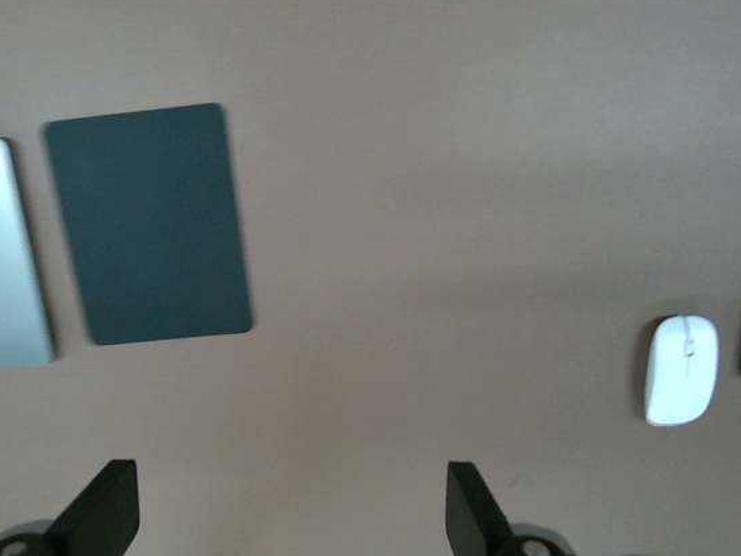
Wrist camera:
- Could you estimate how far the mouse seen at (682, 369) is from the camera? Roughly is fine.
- approx. 19 inches
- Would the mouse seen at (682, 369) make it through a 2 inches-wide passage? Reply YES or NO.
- NO
